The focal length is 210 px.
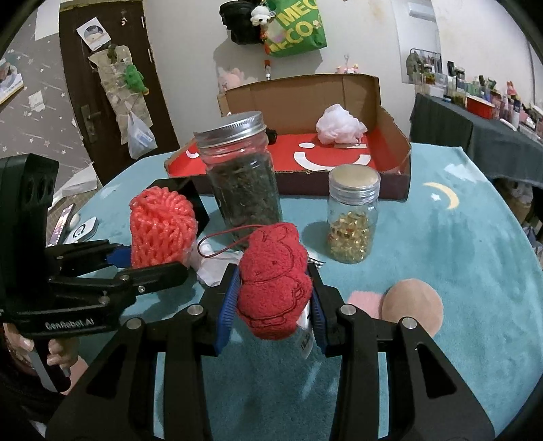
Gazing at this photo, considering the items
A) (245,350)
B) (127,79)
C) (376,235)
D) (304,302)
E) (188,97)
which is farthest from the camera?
(188,97)

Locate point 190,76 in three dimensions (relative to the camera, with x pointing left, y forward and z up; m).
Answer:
(0.582, 1.217, 1.031)

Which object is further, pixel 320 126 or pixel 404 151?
pixel 320 126

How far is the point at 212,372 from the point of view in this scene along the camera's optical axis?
0.117 metres

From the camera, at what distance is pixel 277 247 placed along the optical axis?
0.110m

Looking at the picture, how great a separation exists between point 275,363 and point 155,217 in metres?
0.132

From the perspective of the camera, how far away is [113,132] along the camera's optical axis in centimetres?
101.5

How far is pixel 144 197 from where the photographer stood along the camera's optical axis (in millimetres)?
137

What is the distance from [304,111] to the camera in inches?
16.62

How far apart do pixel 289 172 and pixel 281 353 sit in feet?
0.605

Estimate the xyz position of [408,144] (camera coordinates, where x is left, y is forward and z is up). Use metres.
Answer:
(-0.154, 0.186, 0.079)

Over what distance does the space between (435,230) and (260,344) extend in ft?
0.683

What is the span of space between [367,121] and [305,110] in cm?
13.9

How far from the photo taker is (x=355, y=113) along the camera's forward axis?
0.386 meters

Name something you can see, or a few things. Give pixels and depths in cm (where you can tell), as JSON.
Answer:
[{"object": "white mesh pouf", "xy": [340, 124]}, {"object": "red plush bunny", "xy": [275, 282], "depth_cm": 9.5}, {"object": "desk", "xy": [458, 244]}, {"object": "red-lined cardboard box", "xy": [394, 119]}]

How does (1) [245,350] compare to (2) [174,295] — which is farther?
(2) [174,295]

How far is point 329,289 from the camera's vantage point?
0.092 meters

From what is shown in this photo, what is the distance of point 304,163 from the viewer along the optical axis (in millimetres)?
333
